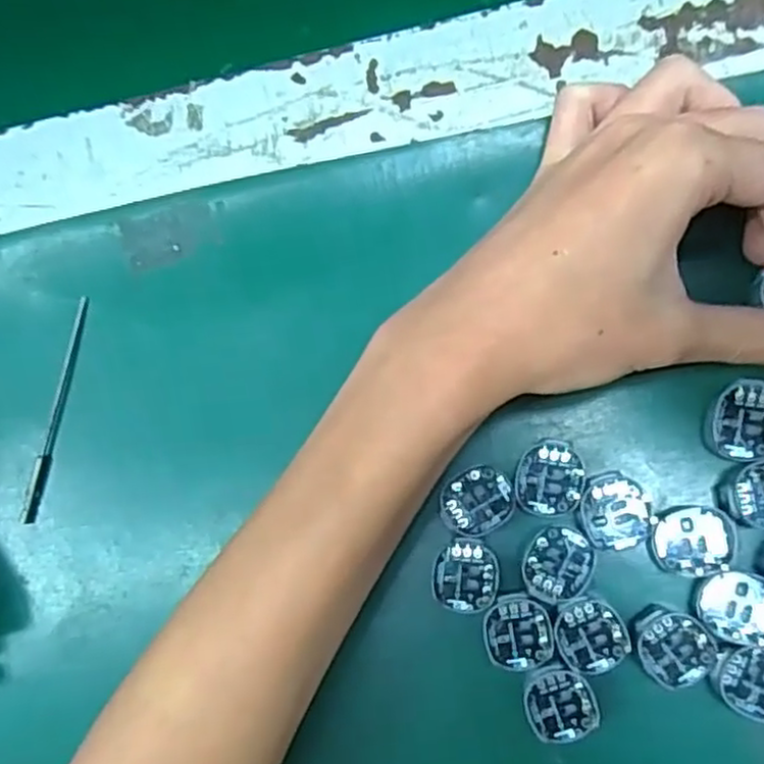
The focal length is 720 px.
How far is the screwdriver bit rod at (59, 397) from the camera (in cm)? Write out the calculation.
Endpoints: (86, 297), (26, 525)
True size ≈ 10.1 cm
Apparent size = √((86 − 26)² + (525 − 297)²) = 236 px
Distance from the camera = focal length × true size ÷ apparent size = 720 × 10.1 ÷ 236 = 30.8 cm
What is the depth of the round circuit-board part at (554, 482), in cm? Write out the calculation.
Endpoints: (550, 439), (550, 516)
True size ≈ 2.9 cm
Apparent size = 516 − 439 = 77 px
Distance from the camera = focal length × true size ÷ apparent size = 720 × 2.9 ÷ 77 = 27.1 cm
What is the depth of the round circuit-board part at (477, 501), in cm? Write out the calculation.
Endpoints: (439, 501), (514, 501)
True size ≈ 2.8 cm
Apparent size = 514 − 439 = 75 px
Distance from the camera = focal length × true size ÷ apparent size = 720 × 2.8 ÷ 75 = 26.9 cm
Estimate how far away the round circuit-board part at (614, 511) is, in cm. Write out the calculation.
Endpoints: (614, 471), (614, 551)
True size ≈ 2.9 cm
Apparent size = 551 − 471 = 80 px
Distance from the camera = focal length × true size ÷ apparent size = 720 × 2.9 ÷ 80 = 26.1 cm
